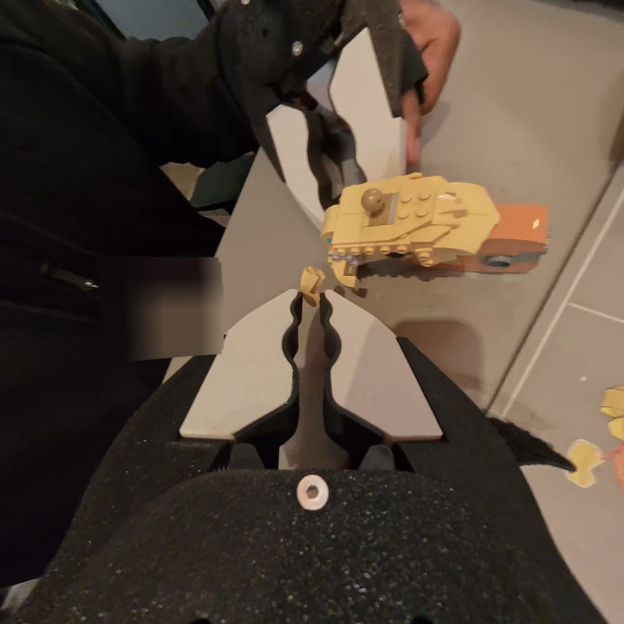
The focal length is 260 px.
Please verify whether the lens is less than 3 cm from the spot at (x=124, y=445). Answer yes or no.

No.

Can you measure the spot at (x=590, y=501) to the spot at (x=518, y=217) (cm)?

12.0 cm.

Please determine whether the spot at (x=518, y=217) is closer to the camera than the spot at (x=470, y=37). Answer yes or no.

Yes.

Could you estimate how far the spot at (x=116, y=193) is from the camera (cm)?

22.9 cm.

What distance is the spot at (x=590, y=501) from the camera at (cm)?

10.6 cm.

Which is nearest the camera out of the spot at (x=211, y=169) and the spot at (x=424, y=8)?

The spot at (x=424, y=8).

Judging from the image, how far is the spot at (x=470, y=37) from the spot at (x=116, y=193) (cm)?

32.0 cm.

